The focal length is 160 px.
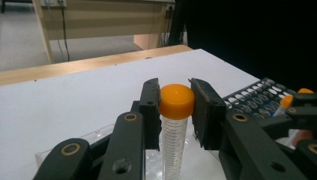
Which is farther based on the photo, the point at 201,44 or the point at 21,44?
the point at 21,44

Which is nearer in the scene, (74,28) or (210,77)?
(210,77)

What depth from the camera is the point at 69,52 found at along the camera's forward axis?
1.85 metres

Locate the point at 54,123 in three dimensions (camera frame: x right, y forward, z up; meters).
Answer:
(-0.183, 0.281, -0.058)

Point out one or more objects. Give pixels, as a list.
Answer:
- orange-capped clear tube (177,102)

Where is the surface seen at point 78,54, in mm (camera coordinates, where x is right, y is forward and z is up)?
(-914, 1835, 398)

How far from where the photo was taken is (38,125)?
27.4cm

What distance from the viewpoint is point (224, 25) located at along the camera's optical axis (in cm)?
123.4

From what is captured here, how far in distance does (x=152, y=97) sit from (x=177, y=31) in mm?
1642

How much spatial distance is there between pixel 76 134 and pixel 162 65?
12.99 inches

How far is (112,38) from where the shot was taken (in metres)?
2.46

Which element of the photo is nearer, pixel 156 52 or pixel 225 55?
pixel 156 52

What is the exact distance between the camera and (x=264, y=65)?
1058mm

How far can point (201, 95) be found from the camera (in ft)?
0.29

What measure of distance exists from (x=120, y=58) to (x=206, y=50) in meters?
1.09

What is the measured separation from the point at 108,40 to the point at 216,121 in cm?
248.7

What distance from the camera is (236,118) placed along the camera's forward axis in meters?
0.07

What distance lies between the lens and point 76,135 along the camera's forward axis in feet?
0.88
